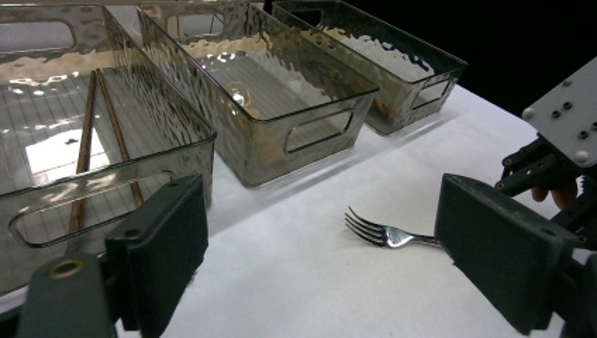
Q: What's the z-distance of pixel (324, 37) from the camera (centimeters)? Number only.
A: 39.8
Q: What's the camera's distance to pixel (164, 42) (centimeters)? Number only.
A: 31.9
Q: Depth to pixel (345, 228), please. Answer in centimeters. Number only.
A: 26.8
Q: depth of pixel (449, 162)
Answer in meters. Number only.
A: 0.373
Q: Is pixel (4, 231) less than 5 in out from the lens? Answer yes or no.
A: No
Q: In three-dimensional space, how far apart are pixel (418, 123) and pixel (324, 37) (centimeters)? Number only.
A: 17.5
